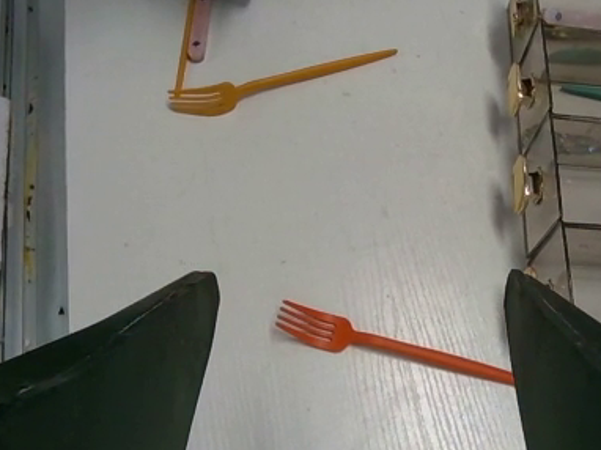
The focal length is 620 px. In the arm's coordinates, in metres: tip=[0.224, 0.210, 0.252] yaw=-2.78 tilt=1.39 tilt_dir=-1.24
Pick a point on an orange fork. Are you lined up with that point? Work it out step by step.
Orange fork: pixel (328, 332)
Going straight down, the gripper lands at: (323, 443)
Gap right in the image ≈ -0.001 m
Gap up in the image ≈ 0.066 m
Image right, in the arm's axes = (cos(yaw), sin(yaw)) = (cos(-2.78), sin(-2.78)) = (-0.935, -0.354)
Image up, in the arm's axes = (-sin(yaw), cos(yaw)) = (0.354, -0.935)
Move = gap right × image right + gap up × image up = -0.001 × (-0.935, -0.354) + 0.066 × (0.354, -0.935) = (0.024, -0.061) m
Target = tip + move = (0.224, 0.210) + (0.024, -0.061) = (0.248, 0.149) m
Length of the move = √(0.024² + (-0.061)²) = 0.066 m
Lined up (within 0.02 m)? 0.066 ≥ 0.02, so no
